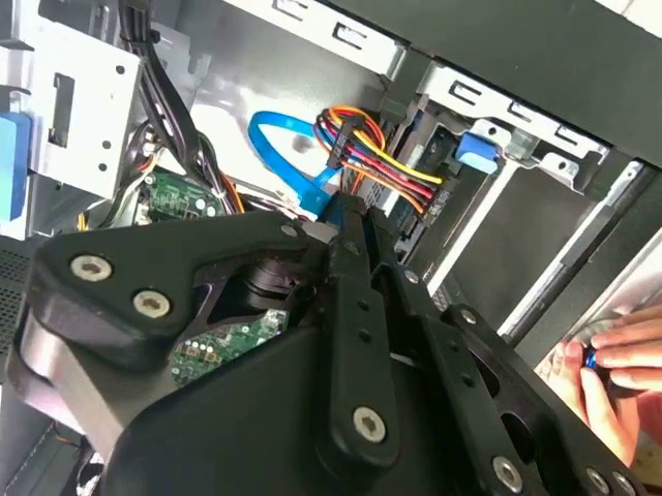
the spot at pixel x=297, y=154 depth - 33.2 cm.
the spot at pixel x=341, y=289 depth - 9.2 cm.
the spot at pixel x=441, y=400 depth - 7.9 cm.
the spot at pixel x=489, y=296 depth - 25.6 cm.
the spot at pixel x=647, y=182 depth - 16.5 cm.
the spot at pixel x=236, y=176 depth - 34.0 cm.
